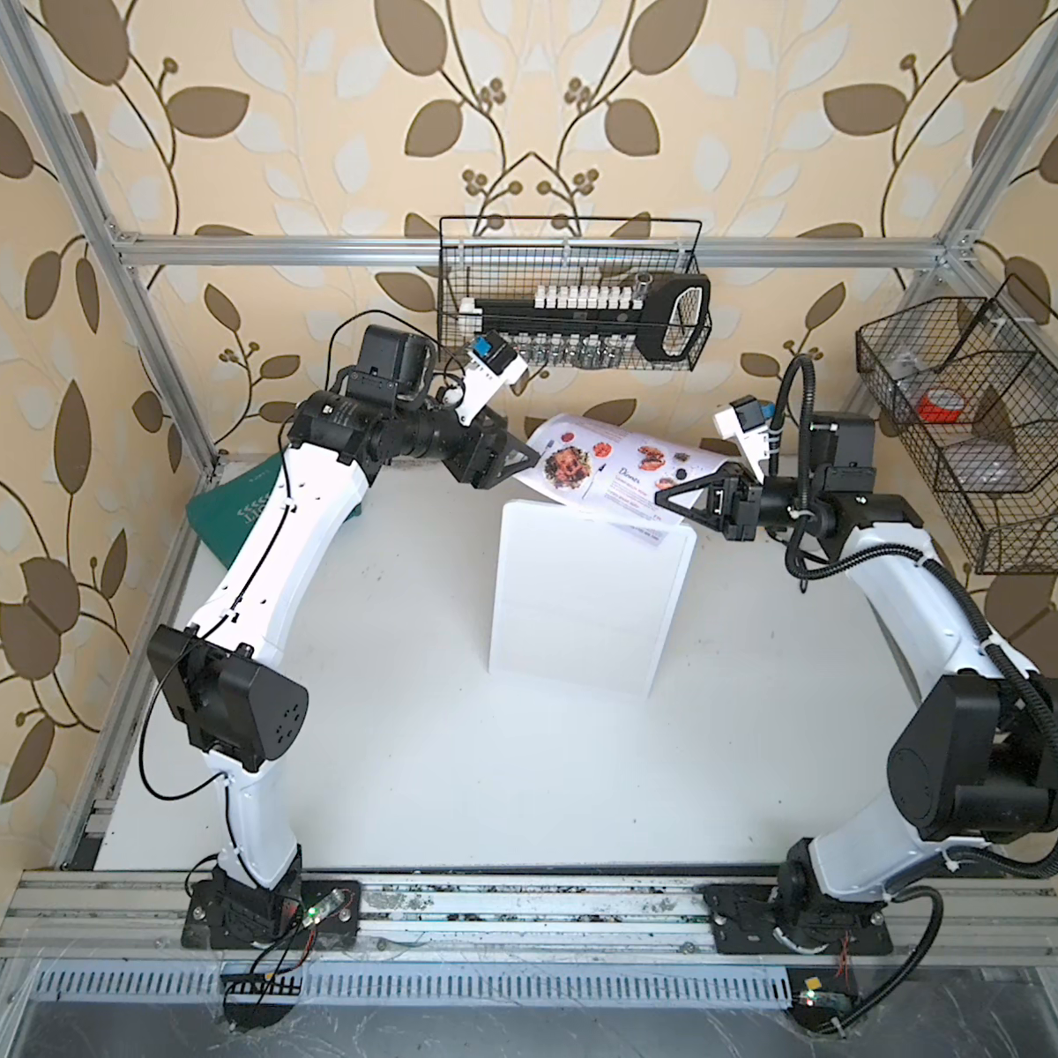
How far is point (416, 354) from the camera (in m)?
0.613
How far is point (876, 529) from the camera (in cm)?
59.3
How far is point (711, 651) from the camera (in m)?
0.976
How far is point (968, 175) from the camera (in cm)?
86.5
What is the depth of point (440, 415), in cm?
65.7
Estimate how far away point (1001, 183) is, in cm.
84.2
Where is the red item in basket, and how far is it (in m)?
(935, 405), 0.820 m
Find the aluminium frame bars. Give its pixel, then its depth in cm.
(954, 250), 90.5 cm
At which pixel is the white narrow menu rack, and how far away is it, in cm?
(556, 575), 78.1 cm
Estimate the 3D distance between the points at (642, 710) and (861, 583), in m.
0.400
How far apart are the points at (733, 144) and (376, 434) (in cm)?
65.5
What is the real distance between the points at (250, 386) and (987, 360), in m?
1.099
